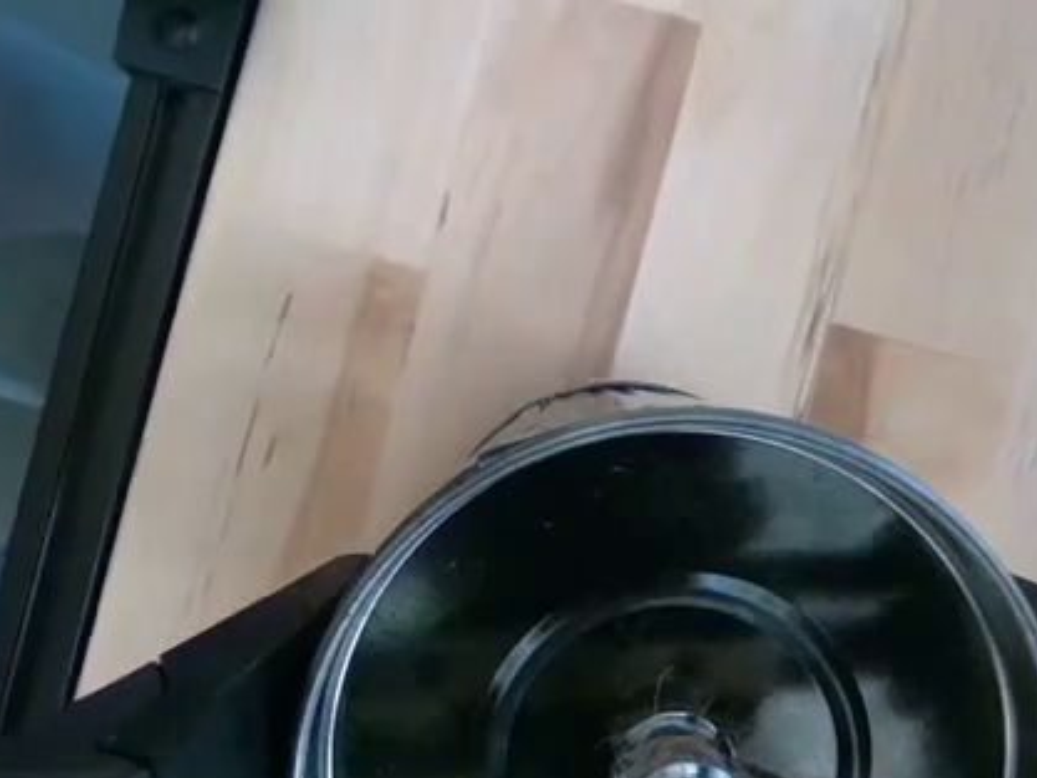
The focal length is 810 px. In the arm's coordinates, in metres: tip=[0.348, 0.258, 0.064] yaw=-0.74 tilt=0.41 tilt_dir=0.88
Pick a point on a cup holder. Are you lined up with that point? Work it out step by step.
Cup holder: at (680, 659)
Where the gripper would land: (668, 583)
Offset right in the image: about -0.001 m
Offset up in the image: about -0.003 m
Image right, in the arm's axes = (cos(yaw), sin(yaw)) = (cos(-0.74), sin(-0.74)) = (0.738, -0.674)
Image up, in the arm's axes = (-sin(yaw), cos(yaw)) = (0.674, 0.738)
Move = offset right * image right + offset up * image up = -0.001 * (0.738, -0.674) + (-0.003) * (0.674, 0.738) = (-0.003, -0.002) m
Target = tip + move = (0.348, 0.258) + (-0.003, -0.002) = (0.345, 0.256) m
Length of the move = sqrt((-0.003)^2 + (-0.002)^2) = 0.004 m
Lined up (within 0.02 m)? 0.004 < 0.02, so yes
